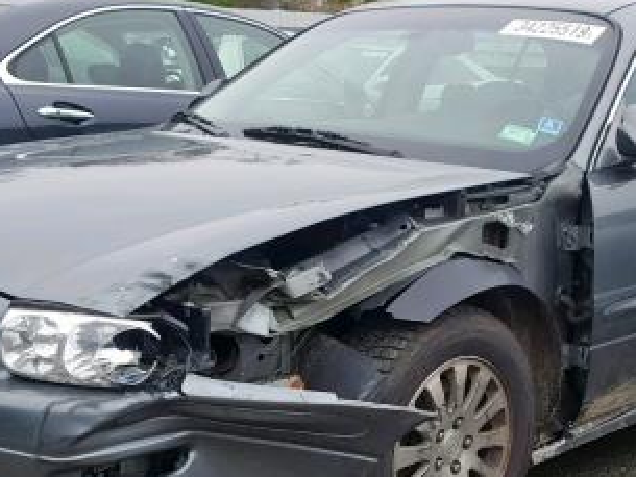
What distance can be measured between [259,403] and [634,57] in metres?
1.99

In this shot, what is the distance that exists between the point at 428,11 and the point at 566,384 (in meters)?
1.58

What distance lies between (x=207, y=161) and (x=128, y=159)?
25 cm

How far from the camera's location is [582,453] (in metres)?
4.67

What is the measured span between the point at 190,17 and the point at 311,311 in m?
3.82

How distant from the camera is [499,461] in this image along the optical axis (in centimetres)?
363

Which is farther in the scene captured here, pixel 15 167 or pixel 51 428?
pixel 15 167

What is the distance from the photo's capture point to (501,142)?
401 centimetres

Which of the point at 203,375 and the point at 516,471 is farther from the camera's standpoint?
the point at 516,471

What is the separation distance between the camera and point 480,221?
3.58 m

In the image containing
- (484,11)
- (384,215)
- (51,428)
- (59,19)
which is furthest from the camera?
(59,19)

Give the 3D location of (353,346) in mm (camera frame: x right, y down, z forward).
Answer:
(89, 272, 3295)

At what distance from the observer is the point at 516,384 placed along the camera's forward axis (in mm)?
3606

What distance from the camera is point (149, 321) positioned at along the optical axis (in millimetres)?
2906

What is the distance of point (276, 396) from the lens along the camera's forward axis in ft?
9.68

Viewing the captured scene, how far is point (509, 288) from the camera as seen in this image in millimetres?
3655

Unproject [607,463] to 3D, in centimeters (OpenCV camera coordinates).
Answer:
(101, 79, 454)

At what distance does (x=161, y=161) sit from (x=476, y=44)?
1.22 meters

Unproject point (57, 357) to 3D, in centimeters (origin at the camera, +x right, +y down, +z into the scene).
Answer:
(-57, 26, 289)

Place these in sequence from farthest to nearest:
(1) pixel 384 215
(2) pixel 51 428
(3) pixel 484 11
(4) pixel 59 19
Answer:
(4) pixel 59 19 → (3) pixel 484 11 → (1) pixel 384 215 → (2) pixel 51 428

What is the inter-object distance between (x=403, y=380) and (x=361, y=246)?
353mm

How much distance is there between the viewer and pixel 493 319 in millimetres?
3570

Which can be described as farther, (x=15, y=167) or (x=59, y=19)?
(x=59, y=19)
